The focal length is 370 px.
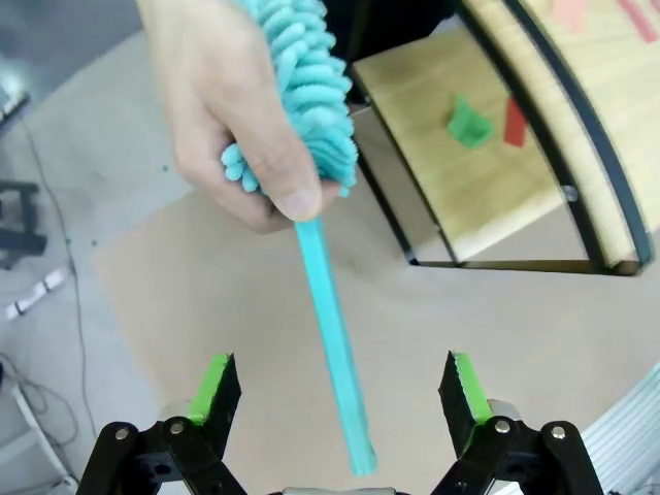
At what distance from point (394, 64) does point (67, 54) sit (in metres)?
1.956

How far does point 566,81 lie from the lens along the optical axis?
0.408 feet

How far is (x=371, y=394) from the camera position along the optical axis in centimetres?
45.8

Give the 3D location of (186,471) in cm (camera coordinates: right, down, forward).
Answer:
(-3.5, 5.1, 7.2)

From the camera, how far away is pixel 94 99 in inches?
53.49

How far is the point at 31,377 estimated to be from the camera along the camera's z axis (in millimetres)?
1280

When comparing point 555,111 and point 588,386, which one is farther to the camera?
point 588,386

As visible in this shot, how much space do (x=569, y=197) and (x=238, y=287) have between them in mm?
392

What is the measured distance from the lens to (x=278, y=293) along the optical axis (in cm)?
45.5

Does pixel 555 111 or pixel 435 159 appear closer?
pixel 555 111

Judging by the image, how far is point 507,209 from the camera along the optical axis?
309 mm

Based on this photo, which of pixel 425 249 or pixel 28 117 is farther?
pixel 28 117

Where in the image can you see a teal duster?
[330, 330]

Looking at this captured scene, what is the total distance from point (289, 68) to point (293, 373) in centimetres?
39.4

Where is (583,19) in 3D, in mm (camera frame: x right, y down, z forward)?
(124, -116, 129)

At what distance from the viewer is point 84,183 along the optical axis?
1.339 m

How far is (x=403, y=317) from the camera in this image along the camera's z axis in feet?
1.522

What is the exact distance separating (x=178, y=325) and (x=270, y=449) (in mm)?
205
